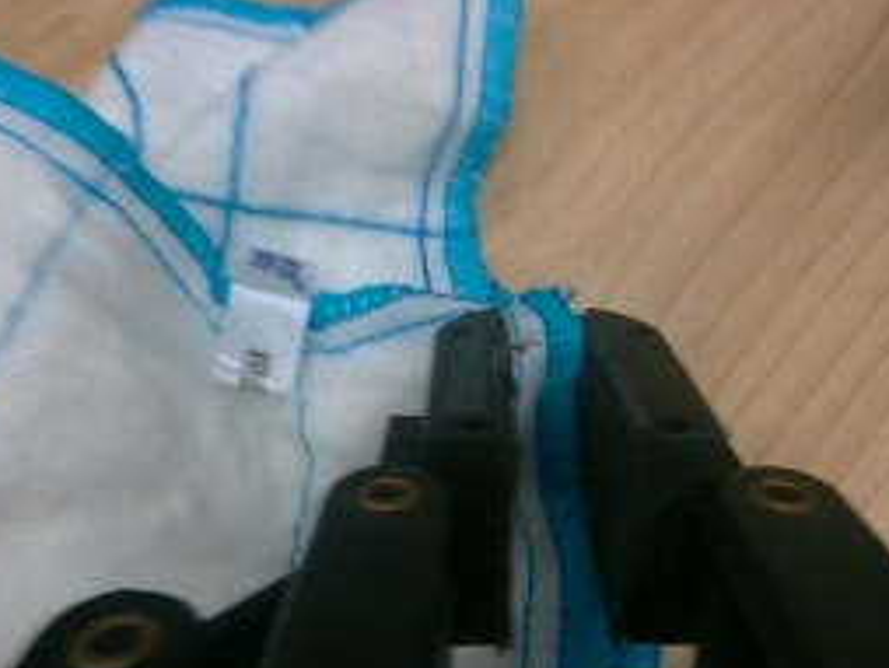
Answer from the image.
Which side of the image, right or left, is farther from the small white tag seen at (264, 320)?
right
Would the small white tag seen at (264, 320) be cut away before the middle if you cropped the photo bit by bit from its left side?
yes
